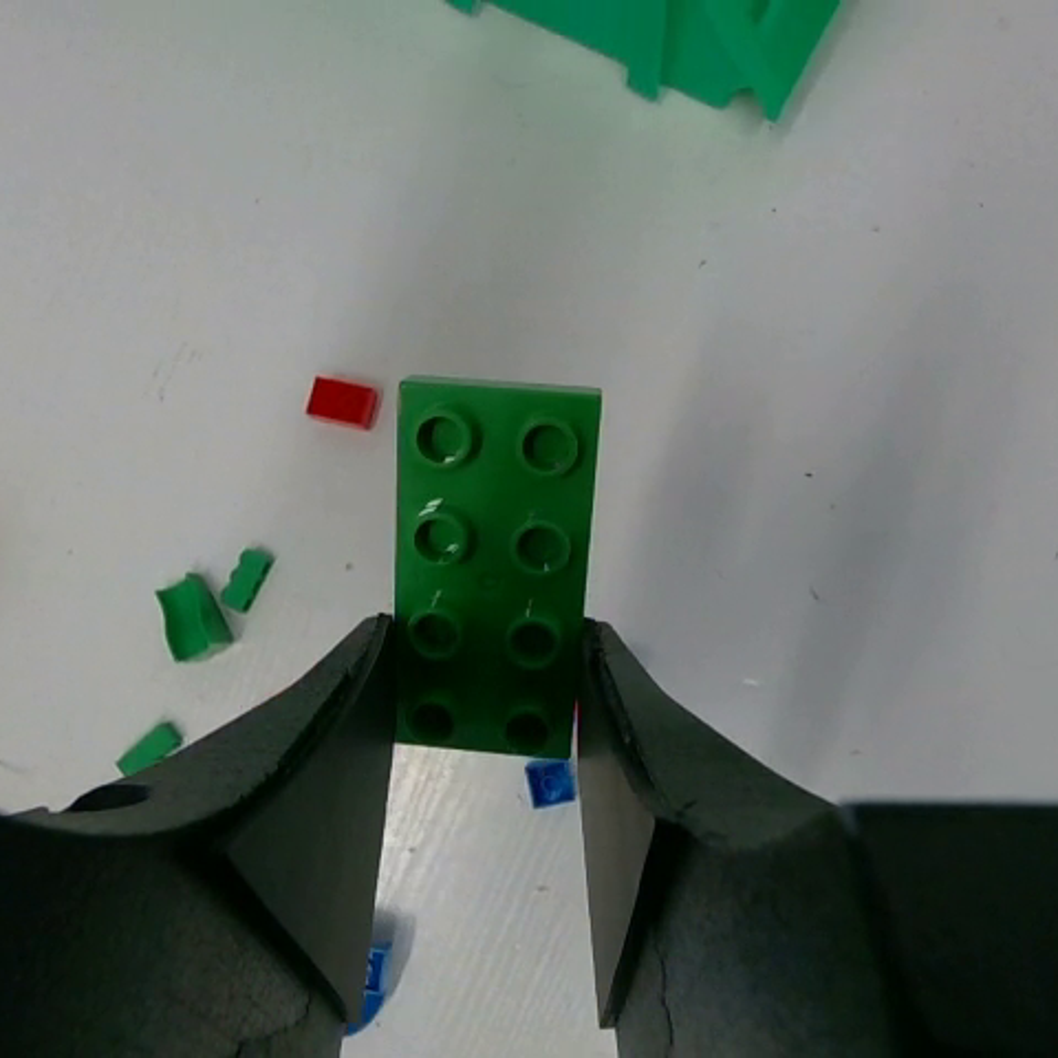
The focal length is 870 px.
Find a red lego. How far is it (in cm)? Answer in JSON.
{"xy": [336, 402], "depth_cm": 34.1}
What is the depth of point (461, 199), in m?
0.356
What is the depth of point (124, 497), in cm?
35.5
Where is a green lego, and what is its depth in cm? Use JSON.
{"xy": [497, 461], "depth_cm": 13.4}
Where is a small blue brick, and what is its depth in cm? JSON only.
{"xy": [552, 776], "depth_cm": 31.8}
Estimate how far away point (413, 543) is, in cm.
13.7
